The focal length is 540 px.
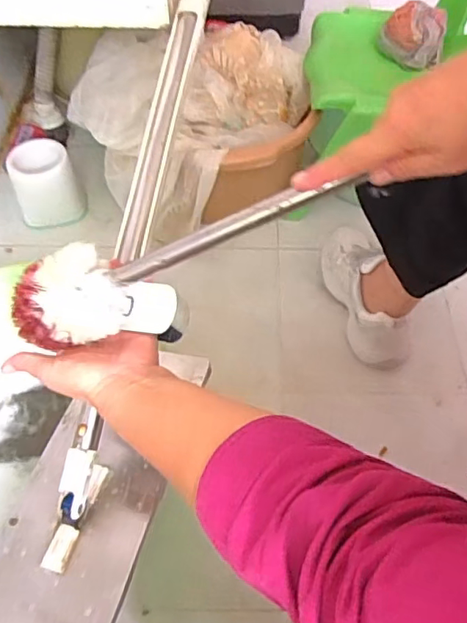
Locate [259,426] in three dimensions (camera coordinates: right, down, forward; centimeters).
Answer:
(1.7, 7.6, 35.9)

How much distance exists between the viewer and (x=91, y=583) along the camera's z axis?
0.528 m

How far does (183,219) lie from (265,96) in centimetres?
25.9

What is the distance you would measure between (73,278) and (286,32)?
120.7cm

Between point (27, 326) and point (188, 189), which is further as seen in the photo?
point (188, 189)

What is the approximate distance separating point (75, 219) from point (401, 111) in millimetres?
816

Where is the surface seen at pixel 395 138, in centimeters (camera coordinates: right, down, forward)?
(11.1, -11.8, 35.7)

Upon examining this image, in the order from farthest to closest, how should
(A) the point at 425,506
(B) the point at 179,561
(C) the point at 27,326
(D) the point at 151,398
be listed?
(B) the point at 179,561, (C) the point at 27,326, (D) the point at 151,398, (A) the point at 425,506

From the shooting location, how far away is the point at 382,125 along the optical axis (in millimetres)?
362

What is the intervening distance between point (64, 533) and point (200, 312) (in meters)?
0.476

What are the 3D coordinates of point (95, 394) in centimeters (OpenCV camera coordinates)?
(-11.5, 6.9, 45.4)

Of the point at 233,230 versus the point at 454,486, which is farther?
the point at 454,486

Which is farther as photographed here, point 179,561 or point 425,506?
point 179,561

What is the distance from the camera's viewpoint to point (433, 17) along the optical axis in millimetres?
908

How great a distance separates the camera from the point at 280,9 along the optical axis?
1359 millimetres

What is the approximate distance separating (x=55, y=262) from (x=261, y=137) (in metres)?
0.518

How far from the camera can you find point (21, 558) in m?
0.544

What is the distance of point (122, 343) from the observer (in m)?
0.499

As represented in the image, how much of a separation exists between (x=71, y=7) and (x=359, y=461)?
0.656 m

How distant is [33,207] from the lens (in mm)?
1011

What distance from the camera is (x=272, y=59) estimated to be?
960 millimetres

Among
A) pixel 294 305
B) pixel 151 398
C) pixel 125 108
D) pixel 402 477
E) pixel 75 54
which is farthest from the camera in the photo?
pixel 75 54

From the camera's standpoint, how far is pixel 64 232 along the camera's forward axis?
3.407 feet
